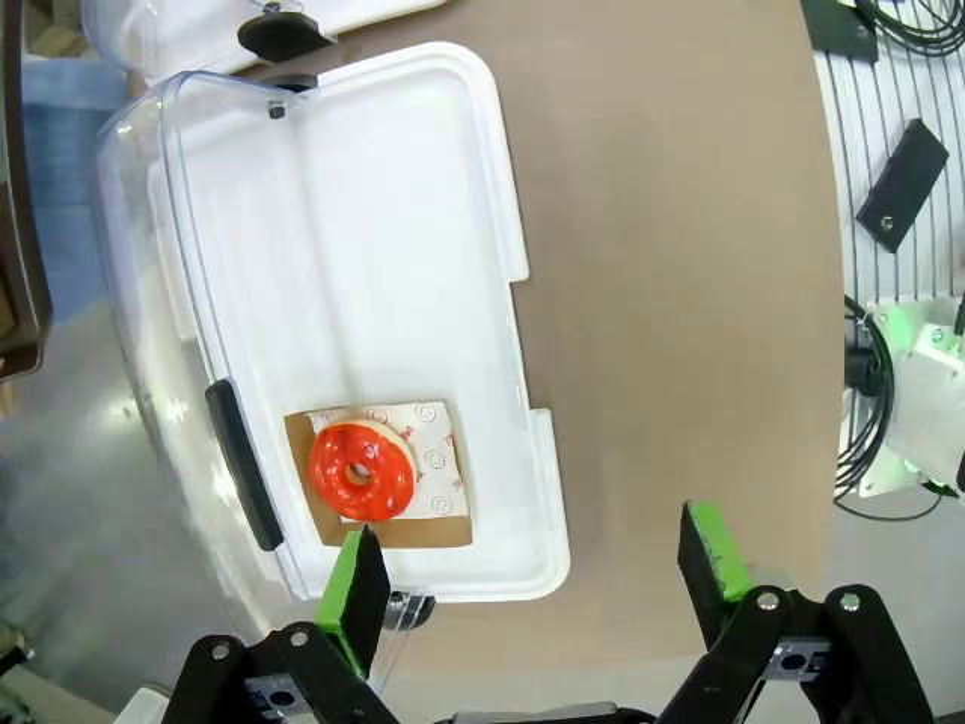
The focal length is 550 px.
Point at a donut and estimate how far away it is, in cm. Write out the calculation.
Location: (353, 448)
Edge pixels: (309, 470), (413, 470)
Span in pixels = 413 - 309 = 104 px
True span ≈ 8.3 cm
Depth = focal length × true span / span in pixels = 550 × 8.3 / 104 = 43.9 cm
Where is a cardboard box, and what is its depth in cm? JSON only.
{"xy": [450, 531], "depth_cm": 43.6}
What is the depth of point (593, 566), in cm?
46.5
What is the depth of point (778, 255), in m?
0.383
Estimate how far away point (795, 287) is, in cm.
38.9
